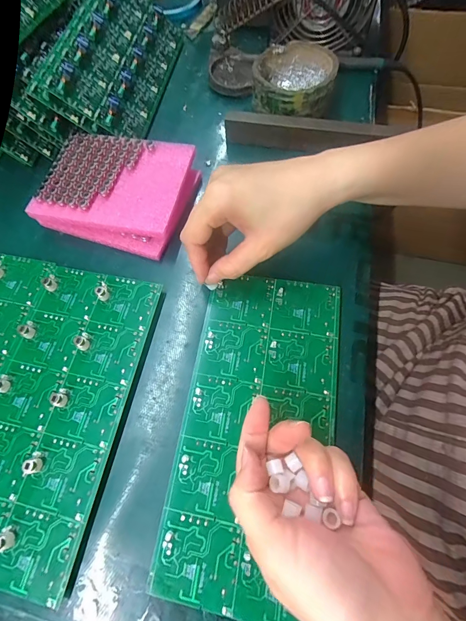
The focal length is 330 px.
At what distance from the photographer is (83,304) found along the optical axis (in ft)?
0.948

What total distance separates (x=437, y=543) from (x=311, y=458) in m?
0.163

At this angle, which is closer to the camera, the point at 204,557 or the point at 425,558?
the point at 204,557

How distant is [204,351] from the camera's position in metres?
0.270

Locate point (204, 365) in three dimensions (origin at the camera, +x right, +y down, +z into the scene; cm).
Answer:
(-2.3, 4.3, 26.5)

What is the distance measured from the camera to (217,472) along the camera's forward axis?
236 millimetres

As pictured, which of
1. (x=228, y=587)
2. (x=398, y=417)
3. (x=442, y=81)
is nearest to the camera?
(x=228, y=587)

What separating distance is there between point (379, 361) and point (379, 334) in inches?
1.37

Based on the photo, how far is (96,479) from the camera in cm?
23.6

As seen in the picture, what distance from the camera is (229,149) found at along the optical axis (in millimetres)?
379

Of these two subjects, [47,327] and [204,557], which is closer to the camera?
[204,557]

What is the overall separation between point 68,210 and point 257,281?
0.189m

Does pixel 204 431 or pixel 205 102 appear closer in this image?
pixel 204 431

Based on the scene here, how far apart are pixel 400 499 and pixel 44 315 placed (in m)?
0.342

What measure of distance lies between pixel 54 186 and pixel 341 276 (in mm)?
283

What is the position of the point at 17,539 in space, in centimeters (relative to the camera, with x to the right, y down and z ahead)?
(-14.4, 15.2, 22.4)

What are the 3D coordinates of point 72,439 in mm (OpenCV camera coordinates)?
(-119, 95, 247)

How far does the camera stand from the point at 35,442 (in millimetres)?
245

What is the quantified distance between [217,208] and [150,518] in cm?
21.9

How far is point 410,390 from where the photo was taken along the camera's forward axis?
0.346 metres

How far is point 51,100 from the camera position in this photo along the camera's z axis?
316 mm

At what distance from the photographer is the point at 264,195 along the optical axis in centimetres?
22.5

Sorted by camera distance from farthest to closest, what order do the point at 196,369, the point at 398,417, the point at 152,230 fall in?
the point at 398,417
the point at 152,230
the point at 196,369
